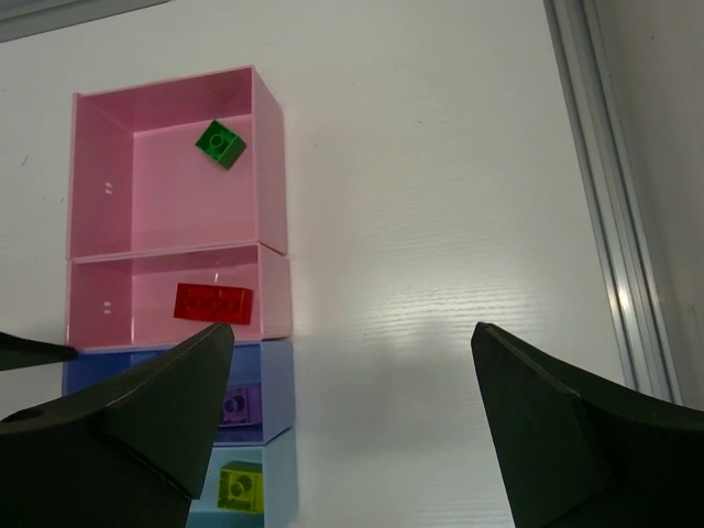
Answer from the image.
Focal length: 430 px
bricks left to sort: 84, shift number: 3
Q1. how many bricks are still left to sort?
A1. 84 bricks

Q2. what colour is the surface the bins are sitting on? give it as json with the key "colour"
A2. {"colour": "white"}

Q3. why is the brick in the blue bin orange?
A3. the brick in the blue bin is actually purple, not orange.

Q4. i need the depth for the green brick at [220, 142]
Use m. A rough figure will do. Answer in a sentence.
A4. The estimated depth of the green brick at [220, 142] from the camera is 0.41 m.

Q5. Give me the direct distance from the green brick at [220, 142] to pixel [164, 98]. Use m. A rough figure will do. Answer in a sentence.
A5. distance from the green brick at [220, 142] to pixel [164, 98] is roughly 0.06 m

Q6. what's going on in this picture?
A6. a gripper's dark fingers hover over a white surface, next to a row of pink and blue bins that hold a few colorful toy bricks.

